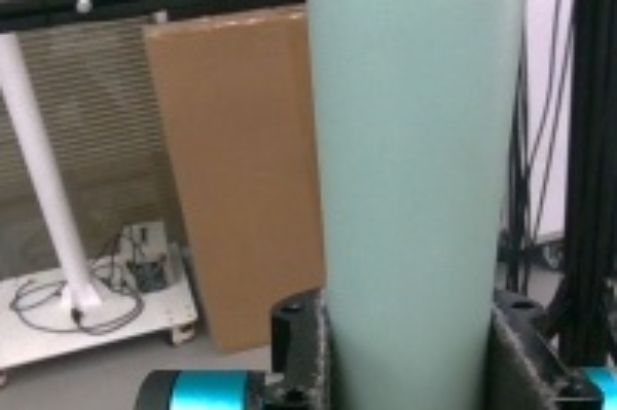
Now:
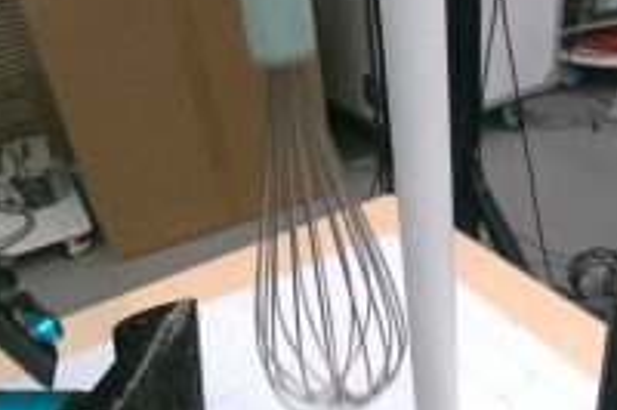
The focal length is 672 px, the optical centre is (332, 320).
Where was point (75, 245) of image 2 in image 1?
[179, 333]
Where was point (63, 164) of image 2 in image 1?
[177, 248]
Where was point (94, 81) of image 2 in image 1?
[216, 179]
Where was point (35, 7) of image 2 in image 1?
[170, 108]
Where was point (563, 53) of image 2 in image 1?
out of view
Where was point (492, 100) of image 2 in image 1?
out of view
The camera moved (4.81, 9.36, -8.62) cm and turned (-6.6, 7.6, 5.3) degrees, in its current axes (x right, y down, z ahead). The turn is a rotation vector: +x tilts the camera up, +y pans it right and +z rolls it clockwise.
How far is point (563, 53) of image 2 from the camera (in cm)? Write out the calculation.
In image 1: out of view, so can't triangulate
Depth: about 260.3 cm
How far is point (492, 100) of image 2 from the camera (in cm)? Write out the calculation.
In image 1: out of view, so can't triangulate
Depth: about 244.4 cm
